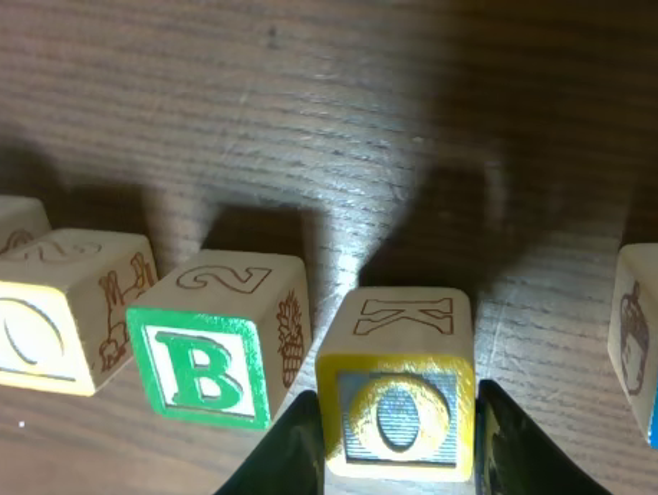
### Taking max over x of the image's centre point and the green block seen at x=196, y=347, which would be picked, the centre or the object?
the centre

### If a box is put right beside the yellow-faced cube seen at x=397, y=353 on its left-hand side in the picture, is it horizontally closer to the green block seen at x=196, y=347 than the yellow-faced cube seen at x=397, y=353 is?
yes

